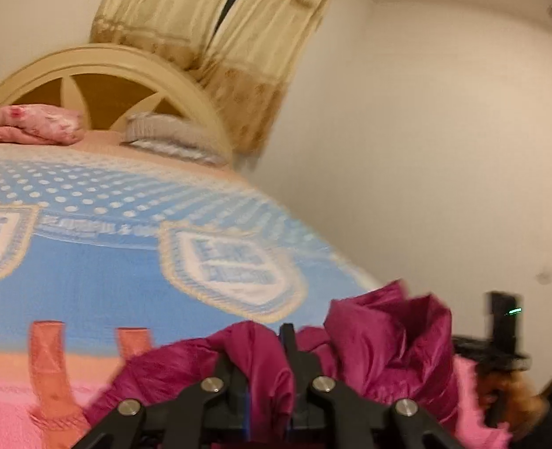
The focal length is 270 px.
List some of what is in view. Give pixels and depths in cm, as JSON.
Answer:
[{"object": "arched headboard", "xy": [97, 72], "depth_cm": 111.8}]

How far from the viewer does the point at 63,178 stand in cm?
58.9

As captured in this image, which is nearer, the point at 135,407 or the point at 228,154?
the point at 135,407

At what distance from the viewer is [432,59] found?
1356mm

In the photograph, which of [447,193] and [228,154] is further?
[228,154]

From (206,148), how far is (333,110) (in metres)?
1.105

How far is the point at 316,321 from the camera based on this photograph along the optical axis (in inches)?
20.07

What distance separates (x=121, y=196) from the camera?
2.121ft

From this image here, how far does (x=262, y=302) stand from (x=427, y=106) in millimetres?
1630

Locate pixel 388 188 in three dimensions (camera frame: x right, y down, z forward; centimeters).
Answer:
(71.0, -24.5, 160.9)

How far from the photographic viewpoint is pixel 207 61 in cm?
146.3

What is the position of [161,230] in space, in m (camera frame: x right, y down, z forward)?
(-0.258, 0.008, 0.579)

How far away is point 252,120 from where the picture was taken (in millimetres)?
1837

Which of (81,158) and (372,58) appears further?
(372,58)

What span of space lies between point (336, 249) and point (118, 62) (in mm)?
1878

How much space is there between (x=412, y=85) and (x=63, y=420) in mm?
2084

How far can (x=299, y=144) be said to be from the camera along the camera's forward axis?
218.4 centimetres

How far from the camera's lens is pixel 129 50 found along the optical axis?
1.161m
